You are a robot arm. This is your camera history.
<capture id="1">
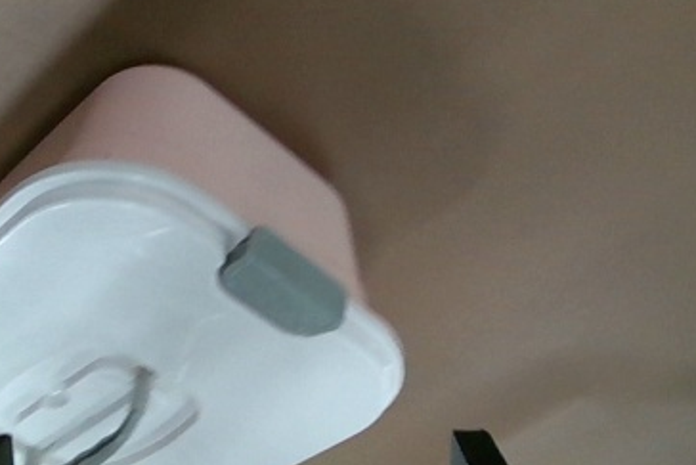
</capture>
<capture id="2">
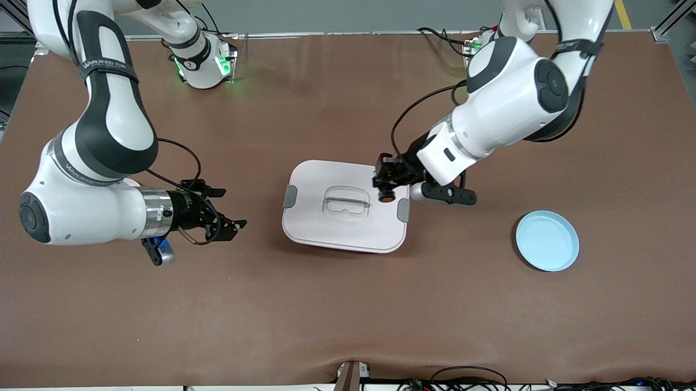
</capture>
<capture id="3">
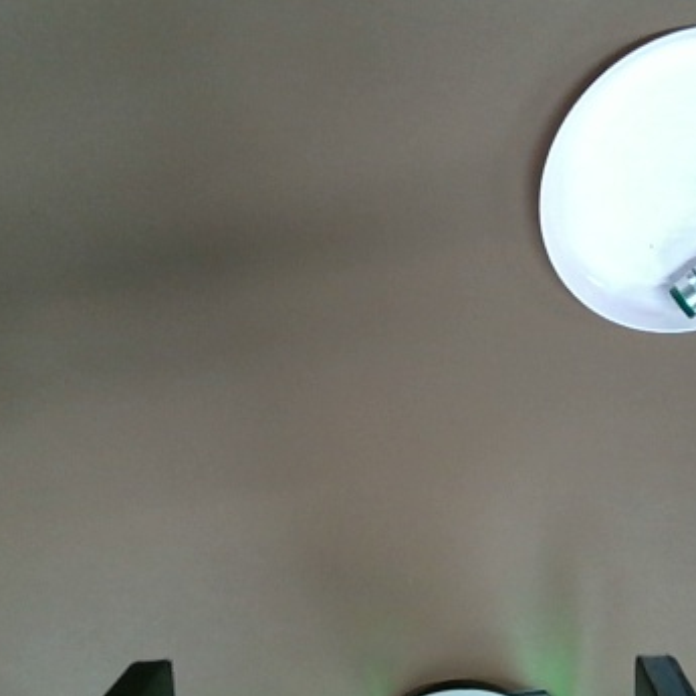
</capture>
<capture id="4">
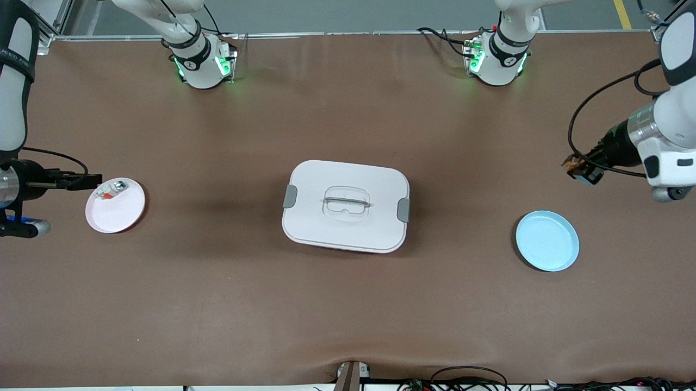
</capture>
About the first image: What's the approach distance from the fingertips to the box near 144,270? 17.8 centimeters
